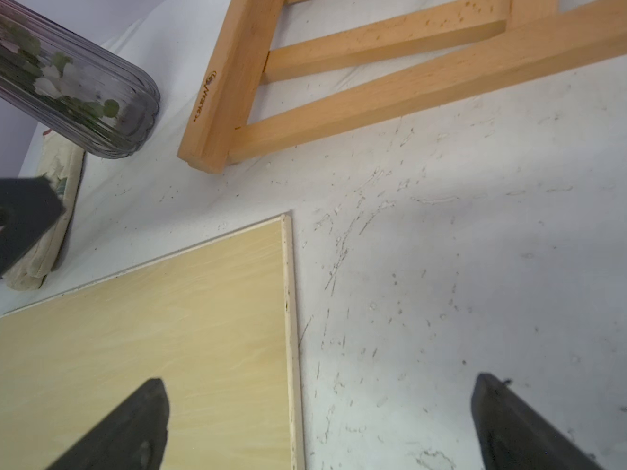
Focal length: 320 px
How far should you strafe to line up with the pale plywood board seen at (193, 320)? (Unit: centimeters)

Just about 9.0 cm left.

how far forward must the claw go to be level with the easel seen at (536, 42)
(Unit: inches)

Looks like 3.5 in.

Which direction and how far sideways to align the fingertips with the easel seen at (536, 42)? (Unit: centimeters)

About 9.3 cm right, I think.

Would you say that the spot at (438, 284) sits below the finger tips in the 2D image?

No.

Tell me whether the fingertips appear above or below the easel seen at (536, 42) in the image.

In the image, the fingertips are below the easel seen at (536, 42).

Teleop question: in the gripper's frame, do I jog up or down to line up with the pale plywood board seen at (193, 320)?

Move the gripper down.

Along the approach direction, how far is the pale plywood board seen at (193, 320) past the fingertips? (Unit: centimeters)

Roughly 11.1 cm ahead of the tips.

